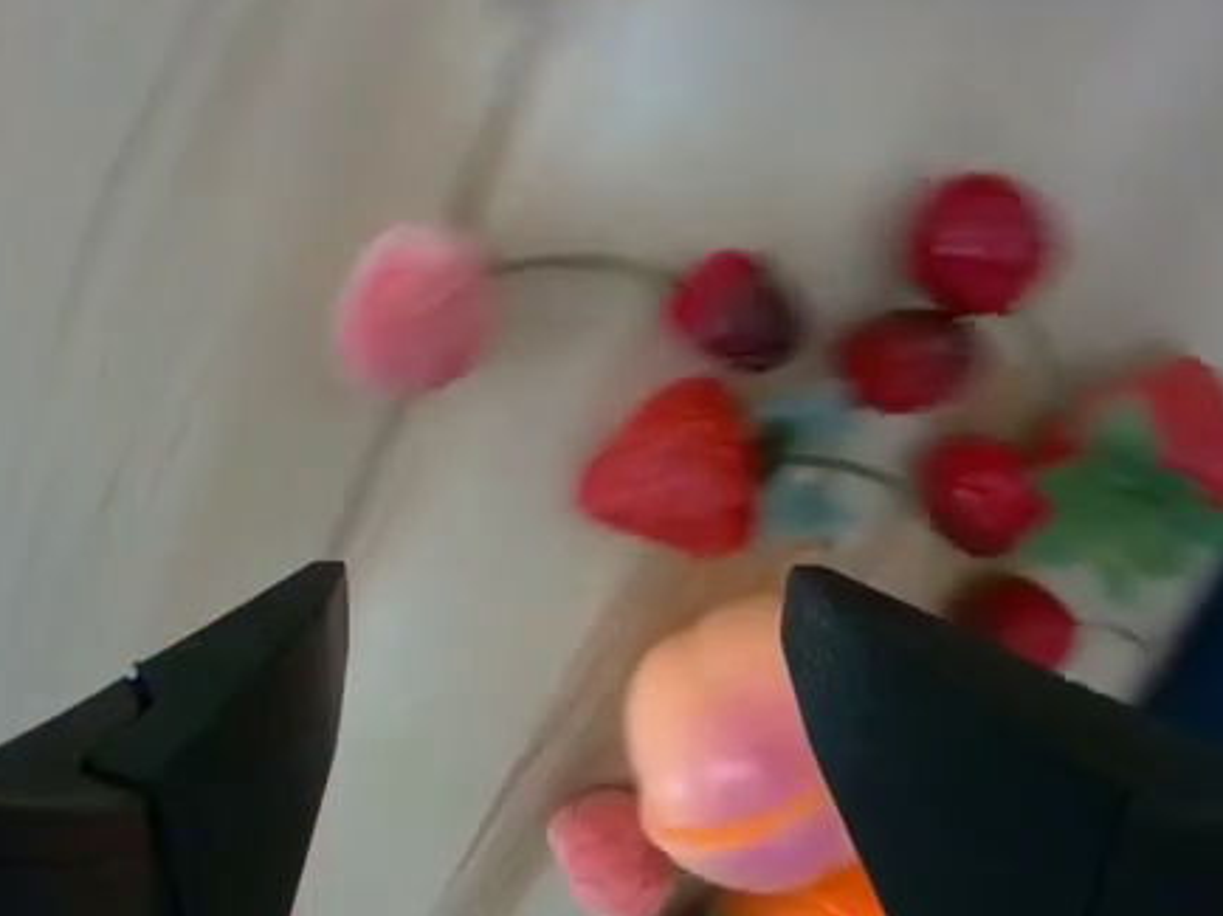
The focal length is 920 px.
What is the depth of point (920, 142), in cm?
16.3
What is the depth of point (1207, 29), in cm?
15.9
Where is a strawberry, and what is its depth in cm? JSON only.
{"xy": [669, 486], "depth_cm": 16.5}
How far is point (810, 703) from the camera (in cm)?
9.9
